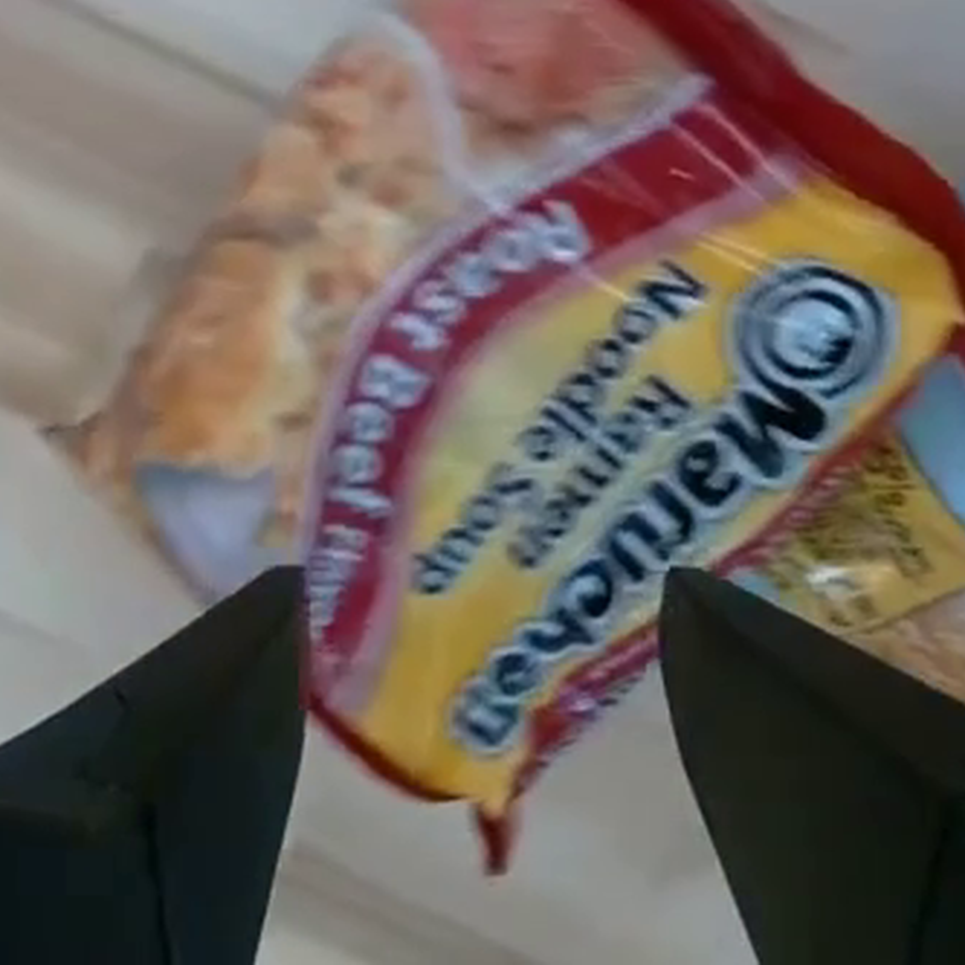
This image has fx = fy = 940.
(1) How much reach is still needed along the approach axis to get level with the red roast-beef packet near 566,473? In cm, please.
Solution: 3.9
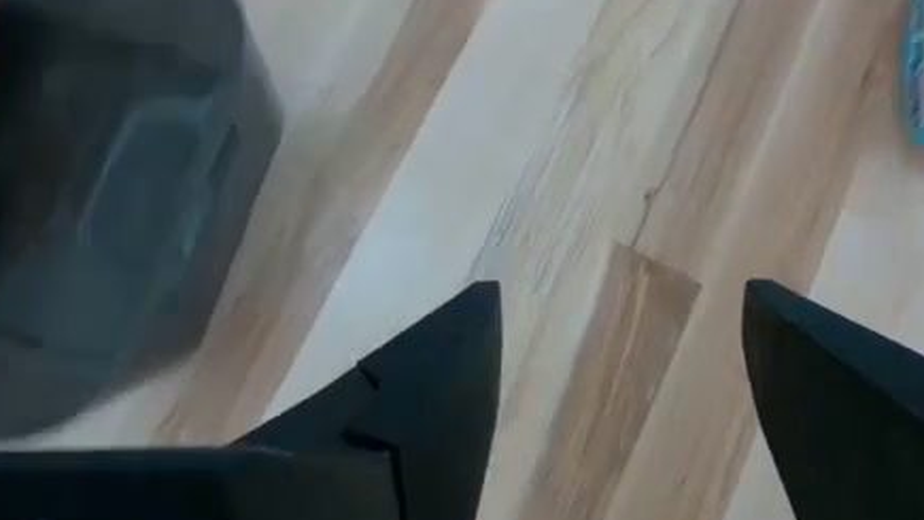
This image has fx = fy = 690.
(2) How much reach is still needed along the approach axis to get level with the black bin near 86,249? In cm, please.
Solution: 13.5
